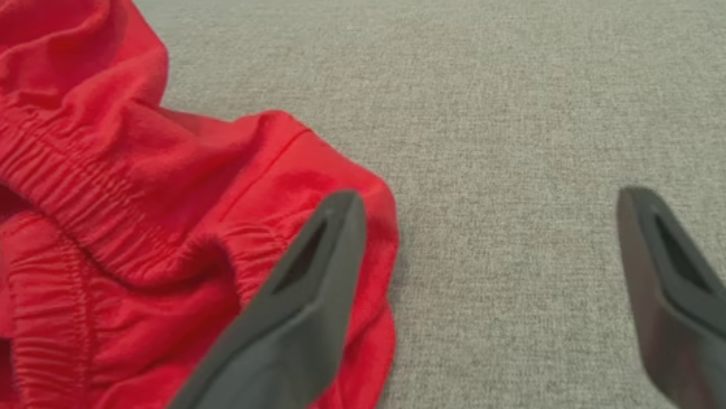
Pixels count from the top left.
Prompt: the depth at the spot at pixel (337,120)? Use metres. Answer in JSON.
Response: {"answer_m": 0.282}

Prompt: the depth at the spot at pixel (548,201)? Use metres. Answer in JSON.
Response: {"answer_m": 0.225}

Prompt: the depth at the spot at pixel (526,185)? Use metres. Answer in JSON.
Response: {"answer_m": 0.233}

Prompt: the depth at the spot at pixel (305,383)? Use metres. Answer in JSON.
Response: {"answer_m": 0.087}

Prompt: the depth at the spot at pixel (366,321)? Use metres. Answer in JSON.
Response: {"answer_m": 0.188}

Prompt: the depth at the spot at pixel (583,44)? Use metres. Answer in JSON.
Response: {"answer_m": 0.302}

